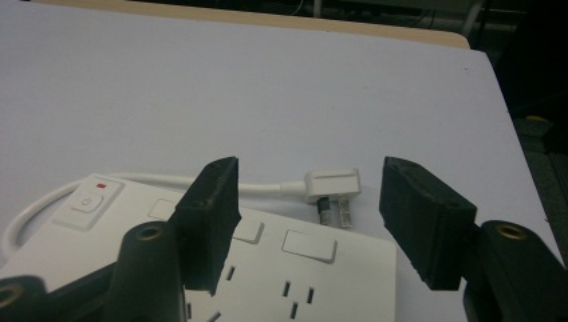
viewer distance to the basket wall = Not in view.
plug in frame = Yes.
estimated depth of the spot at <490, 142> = 0.26m.
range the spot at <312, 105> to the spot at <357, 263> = 0.18m.
